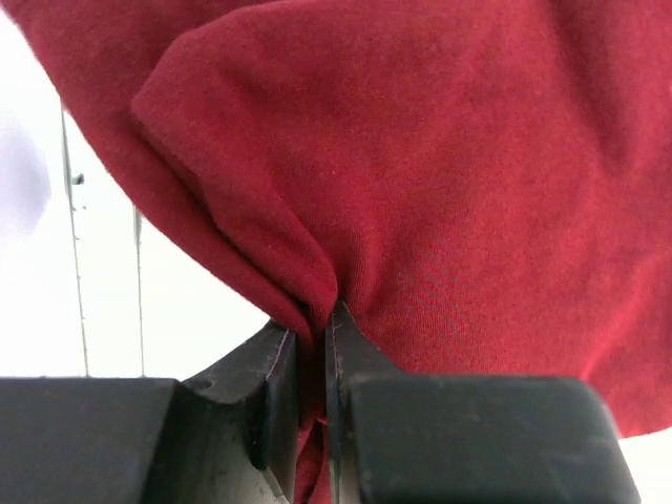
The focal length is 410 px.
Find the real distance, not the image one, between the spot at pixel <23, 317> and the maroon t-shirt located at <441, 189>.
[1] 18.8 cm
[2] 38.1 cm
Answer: 1
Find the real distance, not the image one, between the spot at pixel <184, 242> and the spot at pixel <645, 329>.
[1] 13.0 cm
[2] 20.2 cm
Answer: 2
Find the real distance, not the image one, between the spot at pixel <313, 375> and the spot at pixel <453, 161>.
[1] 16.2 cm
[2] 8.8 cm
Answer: 2
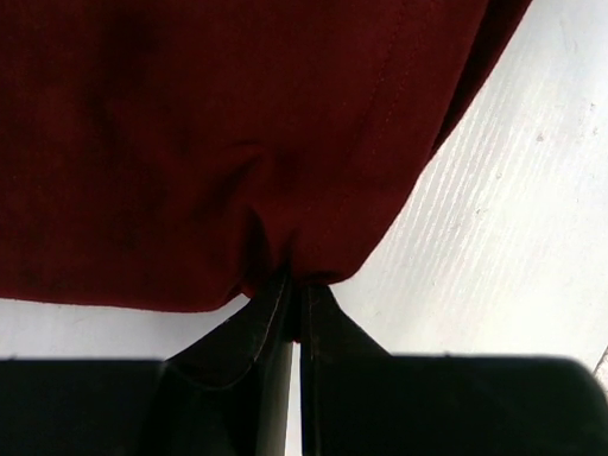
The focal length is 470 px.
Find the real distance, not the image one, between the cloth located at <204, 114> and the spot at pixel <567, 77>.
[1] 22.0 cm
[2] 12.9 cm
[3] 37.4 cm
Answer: 2
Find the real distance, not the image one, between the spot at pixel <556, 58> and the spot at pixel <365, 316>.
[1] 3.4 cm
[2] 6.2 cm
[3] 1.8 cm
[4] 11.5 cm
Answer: 4
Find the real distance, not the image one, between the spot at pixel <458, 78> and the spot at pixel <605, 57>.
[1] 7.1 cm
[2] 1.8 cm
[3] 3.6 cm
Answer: 1
